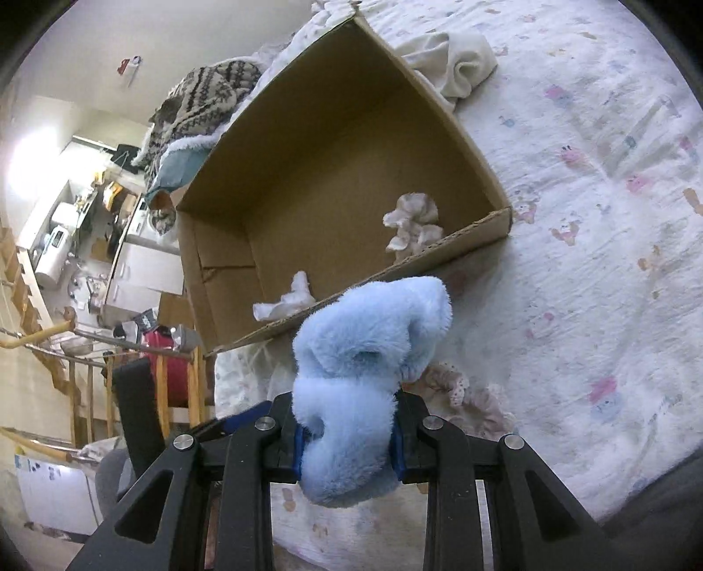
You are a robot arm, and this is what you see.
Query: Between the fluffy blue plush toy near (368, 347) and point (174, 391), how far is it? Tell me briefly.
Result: Roughly 72.2 inches.
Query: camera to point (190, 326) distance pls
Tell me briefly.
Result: About 78.7 inches.
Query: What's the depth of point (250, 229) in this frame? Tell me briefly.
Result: The depth is 13.3 inches.
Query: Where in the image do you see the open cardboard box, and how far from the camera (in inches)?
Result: (334, 175), 10.0 inches
